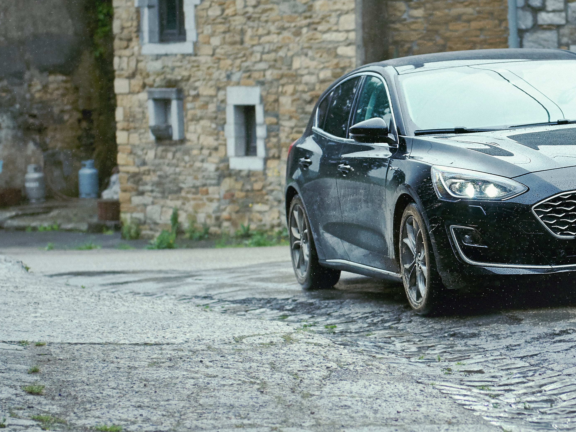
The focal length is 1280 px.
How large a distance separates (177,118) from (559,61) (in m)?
11.4

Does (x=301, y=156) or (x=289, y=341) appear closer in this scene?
(x=289, y=341)

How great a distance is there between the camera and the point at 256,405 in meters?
5.54

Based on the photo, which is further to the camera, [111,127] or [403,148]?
[111,127]

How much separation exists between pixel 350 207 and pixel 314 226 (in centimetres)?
77

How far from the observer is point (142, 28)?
20.3 m

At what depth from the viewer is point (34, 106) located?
24.2 meters

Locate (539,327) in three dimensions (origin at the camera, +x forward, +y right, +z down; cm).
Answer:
(712, 141, 62)

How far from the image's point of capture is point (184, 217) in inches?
790

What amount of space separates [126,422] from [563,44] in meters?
12.0

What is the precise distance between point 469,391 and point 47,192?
19.5 metres

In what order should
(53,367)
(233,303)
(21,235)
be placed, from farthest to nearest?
(21,235) → (233,303) → (53,367)

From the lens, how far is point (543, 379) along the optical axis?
595 cm

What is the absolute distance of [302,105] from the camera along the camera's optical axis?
18174 millimetres

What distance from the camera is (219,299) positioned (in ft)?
32.3

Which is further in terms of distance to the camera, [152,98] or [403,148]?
[152,98]

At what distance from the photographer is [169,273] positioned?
40.3 ft

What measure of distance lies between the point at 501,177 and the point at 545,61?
195 cm

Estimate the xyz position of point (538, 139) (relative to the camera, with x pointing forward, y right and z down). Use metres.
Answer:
(7.79, 1.53, -0.47)

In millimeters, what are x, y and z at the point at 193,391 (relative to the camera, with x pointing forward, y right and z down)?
(5846, -434, 803)

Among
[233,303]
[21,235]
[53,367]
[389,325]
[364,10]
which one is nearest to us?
[53,367]

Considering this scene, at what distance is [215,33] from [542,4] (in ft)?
17.3

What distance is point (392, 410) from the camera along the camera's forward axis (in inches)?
212
